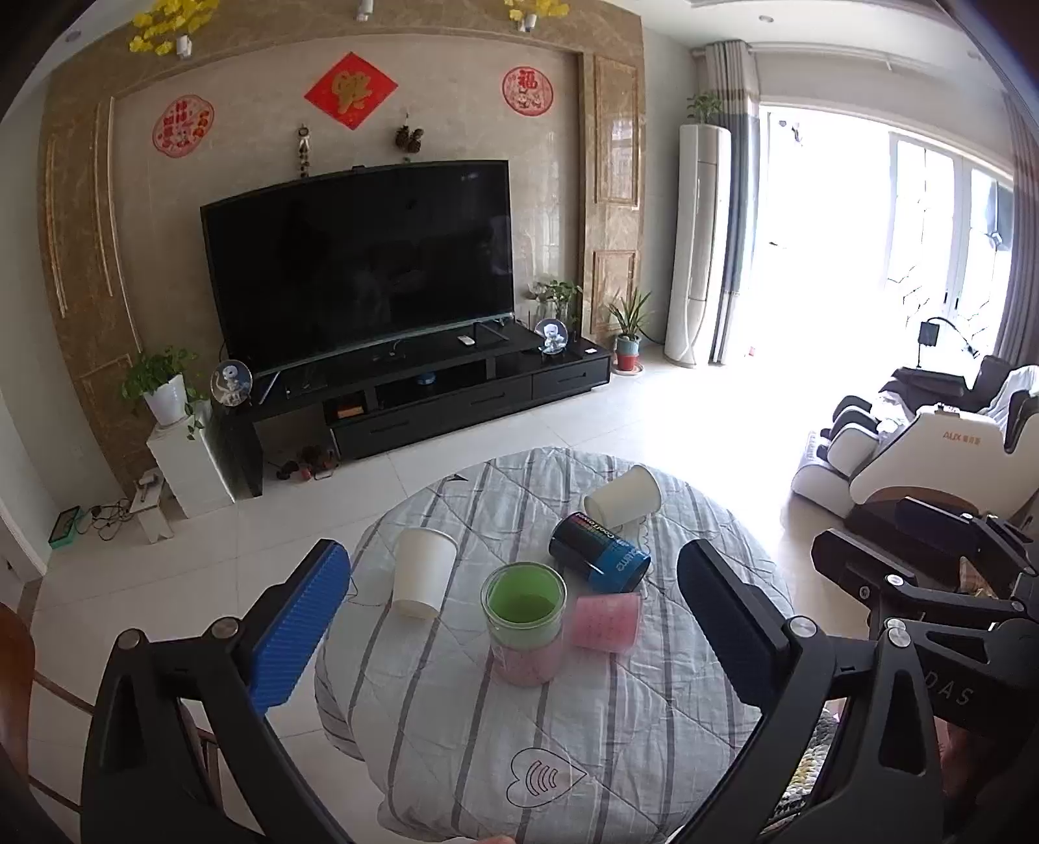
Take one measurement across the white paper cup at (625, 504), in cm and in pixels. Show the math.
Real size ~ 6.0 cm
Opposite edges: (610, 481), (635, 519)
Apparent size = sqrt((635 - 610)**2 + (519 - 481)**2) = 45 px
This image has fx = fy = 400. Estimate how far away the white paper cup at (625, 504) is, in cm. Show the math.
Depth = focal length * real size / apparent size = 400 * 6.0 / 45 = 53.3 cm
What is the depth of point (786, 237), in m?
2.728
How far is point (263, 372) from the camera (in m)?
1.574
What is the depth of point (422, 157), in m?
1.590
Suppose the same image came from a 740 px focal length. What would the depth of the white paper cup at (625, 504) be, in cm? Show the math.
Depth = focal length * real size / apparent size = 740 * 6.0 / 45 = 98.7 cm
